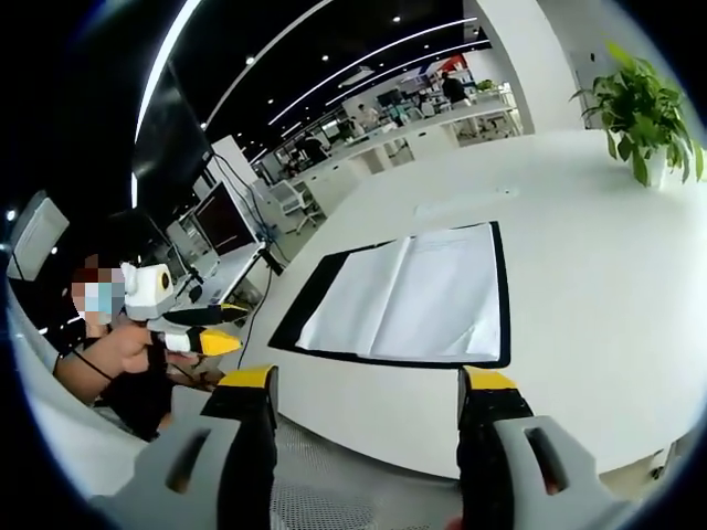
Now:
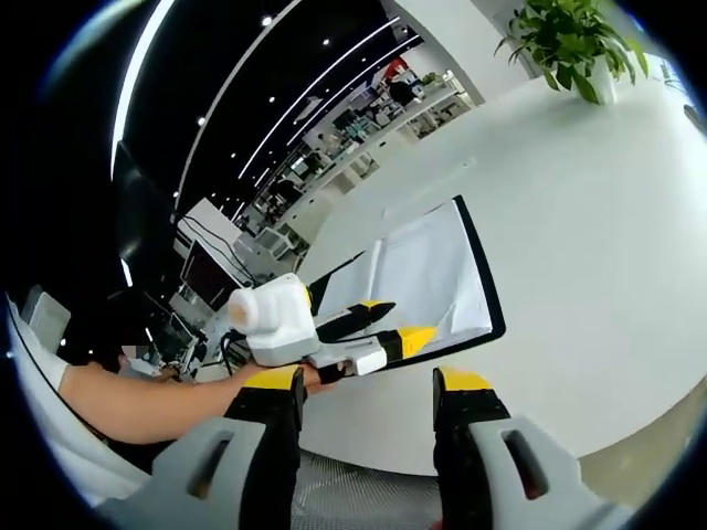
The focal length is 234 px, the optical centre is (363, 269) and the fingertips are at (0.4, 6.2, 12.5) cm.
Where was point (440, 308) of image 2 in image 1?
[459, 325]
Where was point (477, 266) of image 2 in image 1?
[499, 296]
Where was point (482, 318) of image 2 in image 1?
[494, 346]
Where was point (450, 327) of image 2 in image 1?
[466, 347]
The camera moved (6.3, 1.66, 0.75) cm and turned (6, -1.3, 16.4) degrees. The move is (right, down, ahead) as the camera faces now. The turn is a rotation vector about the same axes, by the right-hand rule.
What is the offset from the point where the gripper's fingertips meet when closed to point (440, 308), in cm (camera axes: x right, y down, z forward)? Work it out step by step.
In image 1: (459, 325)
Lens distortion: too large to triangulate
Depth ~ 27.7 cm
Right of the camera ~ 9.6 cm
Down from the camera ~ 4.8 cm
From the fingertips = (right, down, depth) - fingertips = (9.6, 4.8, 27.7) - (0.4, 6.2, 12.5) = (9.2, -1.4, 15.2) cm
If I closed now, would that point be between the fingertips? no
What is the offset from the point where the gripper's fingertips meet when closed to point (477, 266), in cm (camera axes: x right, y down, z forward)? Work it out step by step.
In image 1: (499, 296)
Lens distortion: too large to triangulate
Depth ~ 28.2 cm
Right of the camera ~ 15.1 cm
Down from the camera ~ -0.4 cm
From the fingertips = (right, down, depth) - fingertips = (15.1, -0.4, 28.2) - (0.4, 6.2, 12.5) = (14.7, -6.6, 15.7) cm
If I closed now, would that point be between the fingertips? no
